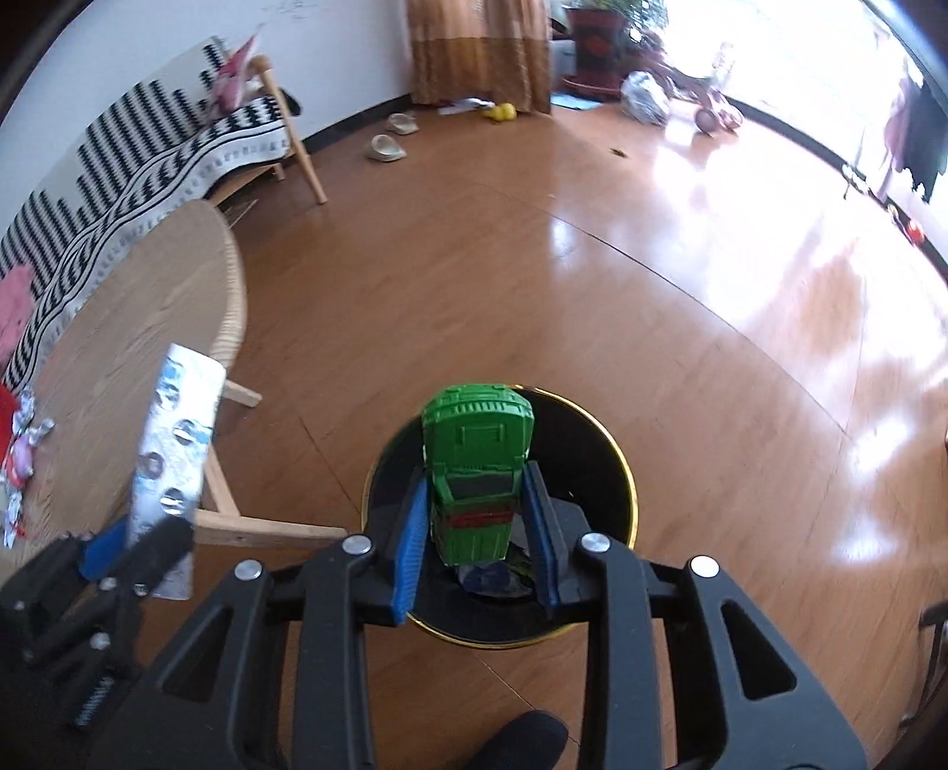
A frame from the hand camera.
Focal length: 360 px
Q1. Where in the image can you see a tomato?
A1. tomato not found

Q2. Where in the image do you see a green toy car, and how far from the camera (in centimeters)?
A2. (474,468), 11.6 cm

Q3. depth of the black bin
(in centimeters)
A3. 35.2

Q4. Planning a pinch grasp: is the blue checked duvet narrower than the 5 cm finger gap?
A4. blue checked duvet not found

